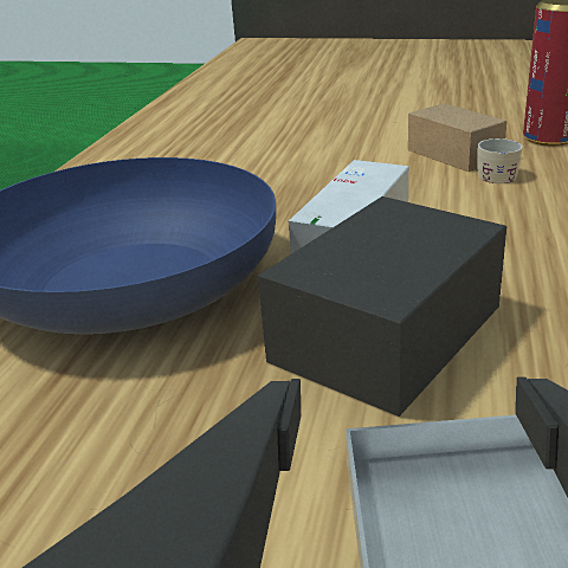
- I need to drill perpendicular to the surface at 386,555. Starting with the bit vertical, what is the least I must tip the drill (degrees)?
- Around 0 deg.
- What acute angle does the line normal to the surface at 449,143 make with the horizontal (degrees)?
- Around 0 deg.
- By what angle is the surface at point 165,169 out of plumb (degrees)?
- Around 7 deg.
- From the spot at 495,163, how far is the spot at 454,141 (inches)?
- Around 2.1 in.
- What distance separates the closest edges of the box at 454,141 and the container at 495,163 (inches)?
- Around 0.2 in.
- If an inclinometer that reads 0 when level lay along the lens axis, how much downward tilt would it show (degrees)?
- Around 30 deg.
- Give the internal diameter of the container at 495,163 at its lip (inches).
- Around 1.4 in.
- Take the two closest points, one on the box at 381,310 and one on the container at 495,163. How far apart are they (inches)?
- Around 7.5 in.
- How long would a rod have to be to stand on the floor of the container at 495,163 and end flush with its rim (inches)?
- Around 1.0 in.
